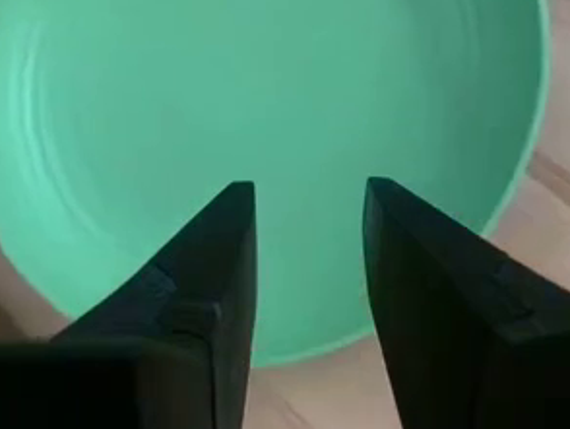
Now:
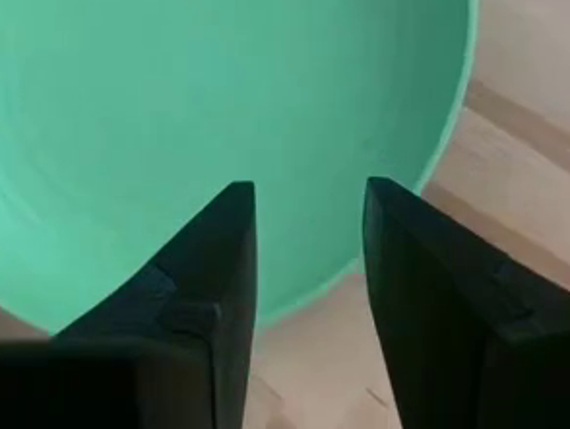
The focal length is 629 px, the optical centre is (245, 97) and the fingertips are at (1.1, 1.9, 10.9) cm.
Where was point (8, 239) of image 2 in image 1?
[64, 243]
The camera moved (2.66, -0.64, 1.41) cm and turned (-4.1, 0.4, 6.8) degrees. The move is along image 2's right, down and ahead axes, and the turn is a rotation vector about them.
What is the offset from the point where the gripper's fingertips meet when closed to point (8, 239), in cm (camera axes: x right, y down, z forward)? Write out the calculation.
In image 1: (64, 243)
Lens distortion: small
Corrected for the turn = (64, 243) rotated by (4.1, -0.4, -6.8) degrees = (78, 217)
Shift in x = 78 - 8 = 70 px
Pixels from centre = 78 - 245 = -167 px
Depth = (focal length · move right - pixels from centre · move ahead) / shift = (629 · 2.66 - (-167) · 1.41) / 70 = (1673.14 - (-235.47)) / 70 = 1908.61 / 70 = 27.3 cm
Right of the camera = (x - centre x) · depth / focal length = (8 - 245) · 27.3 / 629 = -10.3 cm
Down from the camera = (y - centre y) · depth / focal length = (239 - 97) · 27.3 / 629 = 6.2 cm
Offset = (right, down, depth) - fingertips = (-10.3, 6.2, 27.3) - (1.1, 1.9, 10.9) = (-11.4, 4.3, 16.4) cm
Would the fingertips close on that exact spot? no
